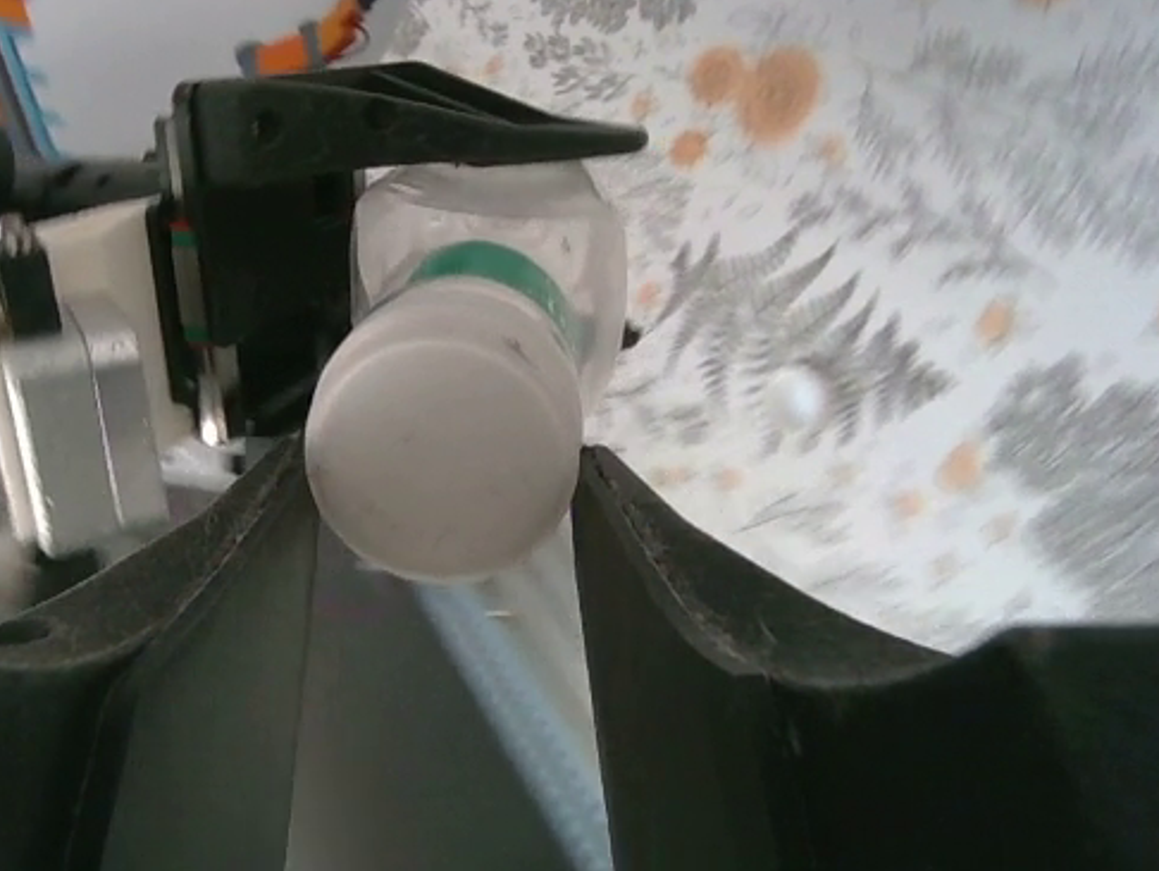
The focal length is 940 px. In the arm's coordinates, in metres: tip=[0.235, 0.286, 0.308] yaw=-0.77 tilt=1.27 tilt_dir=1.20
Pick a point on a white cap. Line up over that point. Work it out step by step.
White cap: at (437, 425)
Spot straight below the gripper: (1105, 502)
Error right in the picture ~ 0.016 m (as if seen from straight overhead; perspective puts the point's pixel left of the landing spot)
Error up in the picture ~ 0.003 m
Picture right, in the arm's axes = (cos(yaw), sin(yaw)) = (cos(-0.77), sin(-0.77)) = (0.718, -0.696)
Picture up, in the arm's axes = (-sin(yaw), cos(yaw)) = (0.696, 0.718)
Move = error right * picture right + error up * picture up = 0.016 * (0.718, -0.696) + 0.003 * (0.696, 0.718) = (0.014, -0.009) m
Goal = tip + move = (0.235, 0.286) + (0.014, -0.009) = (0.249, 0.277) m
Distance to move = sqrt(0.014**2 + (-0.009)**2) = 0.017 m
Already lined up (within 0.02 m)? 0.017 < 0.02, so yes
